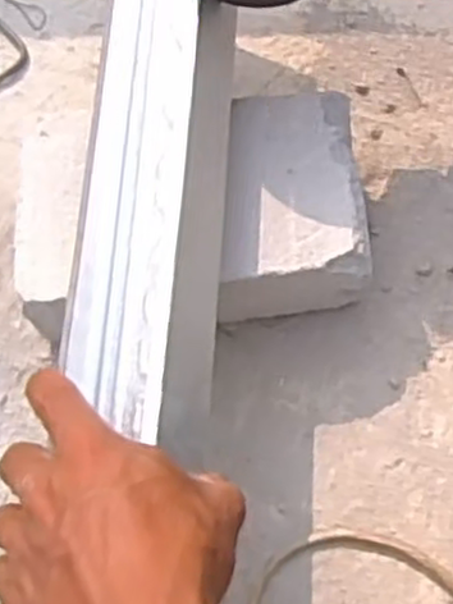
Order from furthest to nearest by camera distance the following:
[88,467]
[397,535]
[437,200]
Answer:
[437,200], [397,535], [88,467]

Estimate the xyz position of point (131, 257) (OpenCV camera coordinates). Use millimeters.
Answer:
(-51, -25, 484)

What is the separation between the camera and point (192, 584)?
0.331m

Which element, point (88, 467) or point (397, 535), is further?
point (397, 535)

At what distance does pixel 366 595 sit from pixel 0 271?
0.974ft

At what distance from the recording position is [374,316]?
554 millimetres

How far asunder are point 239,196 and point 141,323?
0.092 meters

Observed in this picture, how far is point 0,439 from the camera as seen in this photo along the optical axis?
1.795ft

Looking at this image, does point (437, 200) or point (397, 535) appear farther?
point (437, 200)

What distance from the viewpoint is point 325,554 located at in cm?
51.7

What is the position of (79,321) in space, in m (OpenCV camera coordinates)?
(-0.076, 0.009, 0.478)

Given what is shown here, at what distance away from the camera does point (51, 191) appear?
51.7 cm

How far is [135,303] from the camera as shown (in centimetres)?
47.7

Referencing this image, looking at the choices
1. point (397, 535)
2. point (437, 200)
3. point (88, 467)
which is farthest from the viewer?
point (437, 200)

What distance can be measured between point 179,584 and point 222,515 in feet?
0.151

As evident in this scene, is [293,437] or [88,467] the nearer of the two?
[88,467]

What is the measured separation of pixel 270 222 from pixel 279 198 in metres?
0.015

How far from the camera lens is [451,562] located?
51.3 centimetres

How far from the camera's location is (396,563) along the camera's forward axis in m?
0.515

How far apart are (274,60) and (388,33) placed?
0.085 metres

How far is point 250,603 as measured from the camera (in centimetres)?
50.9

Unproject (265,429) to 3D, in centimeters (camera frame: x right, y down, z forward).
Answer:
(2.4, 7.4, 53.6)

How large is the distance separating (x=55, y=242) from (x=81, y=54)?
7.39 inches
